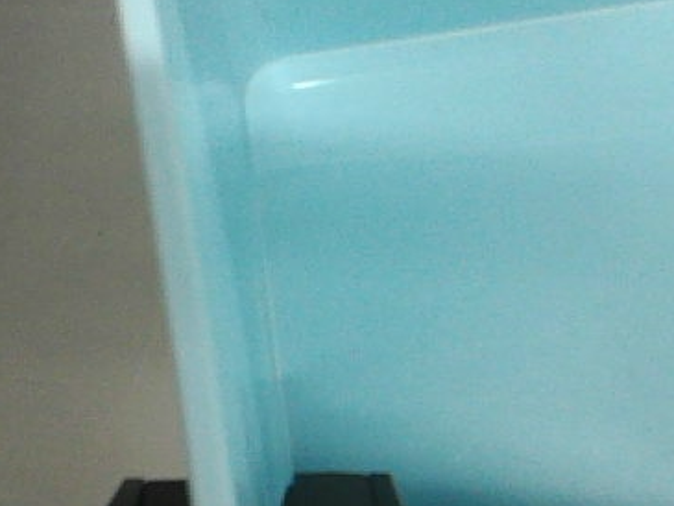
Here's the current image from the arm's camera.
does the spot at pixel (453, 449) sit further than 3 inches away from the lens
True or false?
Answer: true
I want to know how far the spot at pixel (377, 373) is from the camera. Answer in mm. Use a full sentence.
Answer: The spot at pixel (377, 373) is at a depth of 190 millimetres.
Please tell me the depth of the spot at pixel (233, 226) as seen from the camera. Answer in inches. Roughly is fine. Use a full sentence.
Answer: Along the camera's viewing axis, the spot at pixel (233, 226) is 7 inches out.
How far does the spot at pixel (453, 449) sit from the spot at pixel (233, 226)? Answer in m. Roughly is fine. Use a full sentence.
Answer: The vector from the spot at pixel (233, 226) to the spot at pixel (453, 449) has a length of 0.06 metres.
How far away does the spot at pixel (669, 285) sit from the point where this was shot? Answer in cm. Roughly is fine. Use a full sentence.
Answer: The distance between the lens and the spot at pixel (669, 285) is 20 centimetres.
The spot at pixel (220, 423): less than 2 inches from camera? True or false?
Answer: false
